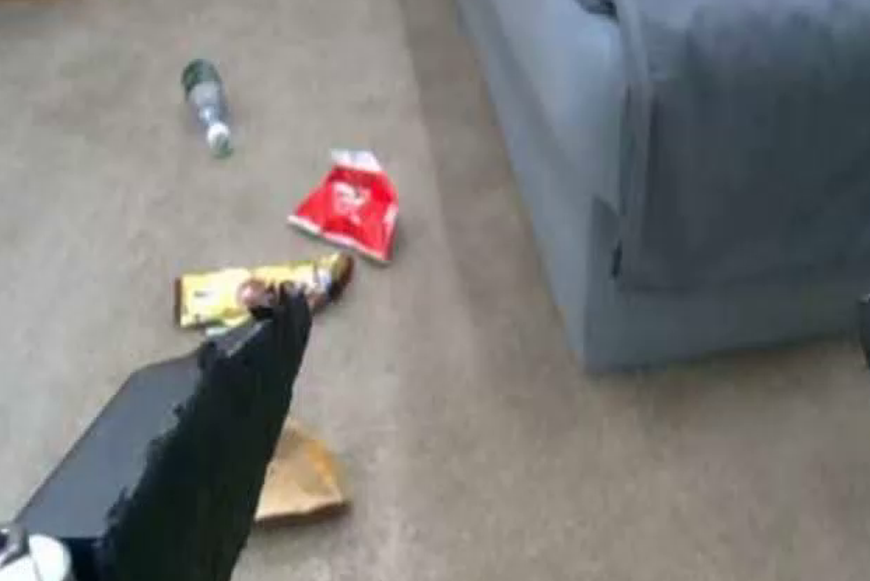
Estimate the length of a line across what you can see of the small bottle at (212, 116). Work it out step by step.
True size ≈ 14.7 cm
Opposite edges: (194, 60), (225, 155)
Apparent size = √((225 − 194)² + (155 − 60)²) = 100 px
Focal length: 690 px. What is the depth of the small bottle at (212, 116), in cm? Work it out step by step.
Depth = focal length × true size ÷ apparent size = 690 × 14.7 ÷ 100 = 101.4 cm
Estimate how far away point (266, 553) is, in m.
0.61
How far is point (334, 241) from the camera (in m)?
0.90
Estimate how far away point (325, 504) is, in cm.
61.2
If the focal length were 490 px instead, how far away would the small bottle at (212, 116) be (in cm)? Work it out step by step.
Depth = focal length × true size ÷ apparent size = 490 × 14.7 ÷ 100 = 72.0 cm
